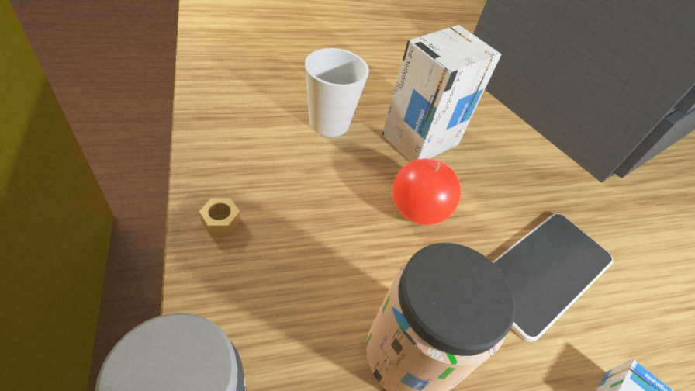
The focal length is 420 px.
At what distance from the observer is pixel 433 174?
15.88 inches

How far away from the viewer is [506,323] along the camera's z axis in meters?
0.253

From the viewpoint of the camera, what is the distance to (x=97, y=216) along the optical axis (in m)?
1.004

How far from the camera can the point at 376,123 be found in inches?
21.17

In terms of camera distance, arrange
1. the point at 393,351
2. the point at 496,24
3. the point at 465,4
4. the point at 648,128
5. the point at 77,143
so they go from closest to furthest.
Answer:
the point at 393,351
the point at 648,128
the point at 496,24
the point at 465,4
the point at 77,143

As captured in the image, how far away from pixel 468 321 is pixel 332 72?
1.143 ft

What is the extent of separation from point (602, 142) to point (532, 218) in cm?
13.9

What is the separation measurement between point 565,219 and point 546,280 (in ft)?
0.303

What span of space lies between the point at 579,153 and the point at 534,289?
22.9 cm

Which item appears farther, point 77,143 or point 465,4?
point 77,143

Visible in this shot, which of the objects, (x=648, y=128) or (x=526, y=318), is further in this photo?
(x=648, y=128)

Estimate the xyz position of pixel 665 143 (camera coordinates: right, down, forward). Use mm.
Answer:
(395, -65, 519)

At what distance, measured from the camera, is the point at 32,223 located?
69.6 cm

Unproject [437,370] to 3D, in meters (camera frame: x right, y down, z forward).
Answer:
(0.057, 0.111, 0.265)

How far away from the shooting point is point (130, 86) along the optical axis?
1465mm

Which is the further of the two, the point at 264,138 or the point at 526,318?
the point at 264,138

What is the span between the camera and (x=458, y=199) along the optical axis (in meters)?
0.412

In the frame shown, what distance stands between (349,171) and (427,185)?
0.110 meters

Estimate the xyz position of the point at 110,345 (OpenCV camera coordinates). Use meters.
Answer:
(-0.524, 0.332, 0.923)

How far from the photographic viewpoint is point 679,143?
1.986 feet

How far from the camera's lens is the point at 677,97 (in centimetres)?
42.7

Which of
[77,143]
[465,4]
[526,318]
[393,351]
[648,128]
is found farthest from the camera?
[77,143]

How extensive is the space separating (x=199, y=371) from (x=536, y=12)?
53.8cm
